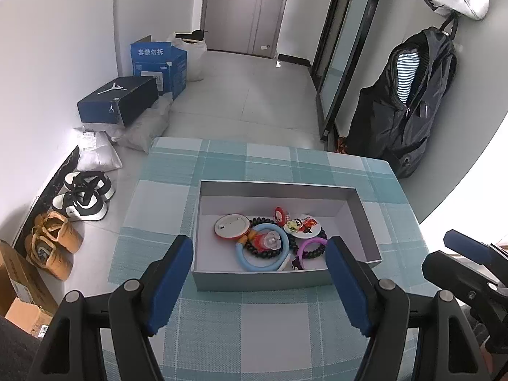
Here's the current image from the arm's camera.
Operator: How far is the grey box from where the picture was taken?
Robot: 7.1 inches.
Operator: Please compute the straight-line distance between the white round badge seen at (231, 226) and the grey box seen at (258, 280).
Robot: 3.2 inches.
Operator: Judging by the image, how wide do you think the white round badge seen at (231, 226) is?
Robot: 1.7 inches.
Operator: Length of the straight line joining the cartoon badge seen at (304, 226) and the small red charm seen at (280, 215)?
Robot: 1.3 inches.
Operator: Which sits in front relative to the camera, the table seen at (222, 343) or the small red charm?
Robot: The table.
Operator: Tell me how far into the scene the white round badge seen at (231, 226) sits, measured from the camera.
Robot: 9.7 inches.
